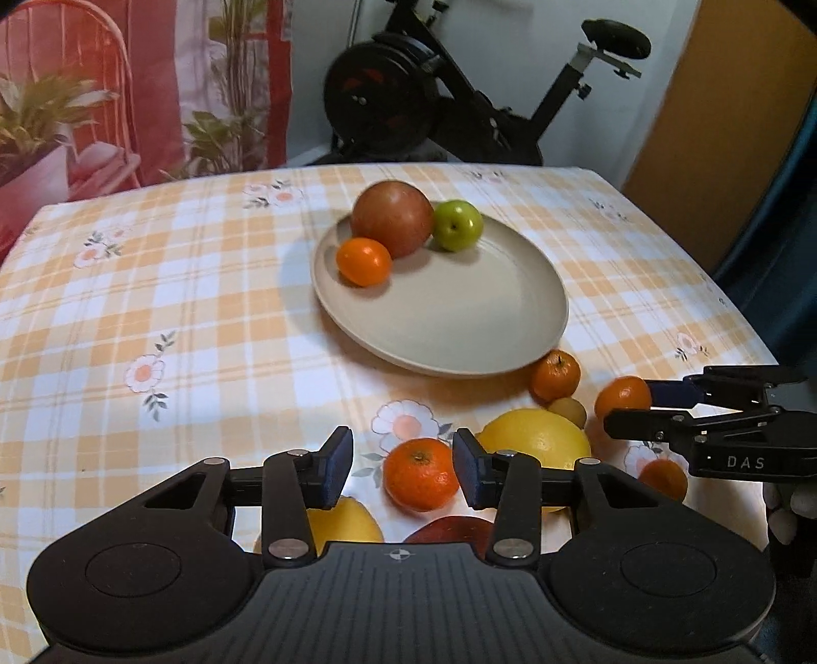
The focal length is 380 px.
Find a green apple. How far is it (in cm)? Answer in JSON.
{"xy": [458, 222], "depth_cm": 30.1}
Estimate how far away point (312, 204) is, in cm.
35.9
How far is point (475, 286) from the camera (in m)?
0.307
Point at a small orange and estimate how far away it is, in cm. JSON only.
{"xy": [418, 471], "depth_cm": 17.6}
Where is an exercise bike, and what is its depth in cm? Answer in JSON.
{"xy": [384, 102], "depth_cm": 114.0}
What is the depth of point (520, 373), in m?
0.262
